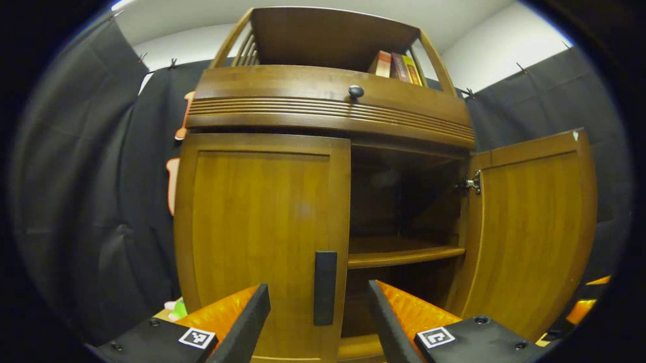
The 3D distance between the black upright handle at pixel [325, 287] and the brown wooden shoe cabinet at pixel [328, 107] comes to 323 millimeters.
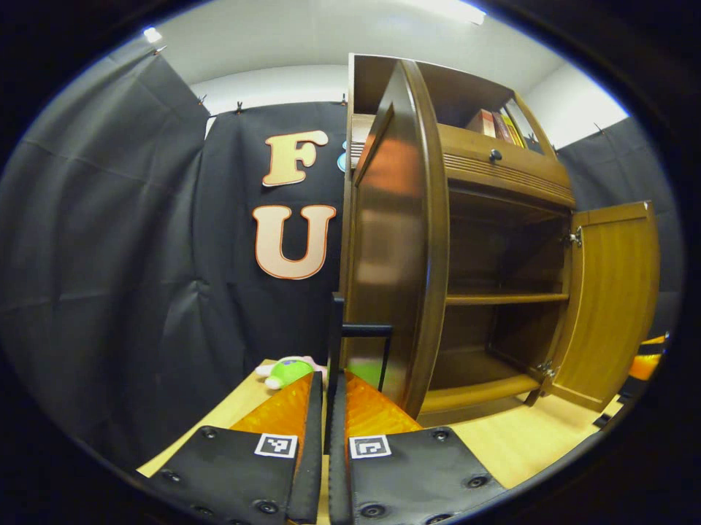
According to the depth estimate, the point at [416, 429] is 68 millimeters from the camera.
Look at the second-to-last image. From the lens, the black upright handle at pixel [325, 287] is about 265 millimeters away.
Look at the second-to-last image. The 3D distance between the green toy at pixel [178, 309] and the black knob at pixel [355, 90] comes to 810 millimeters.
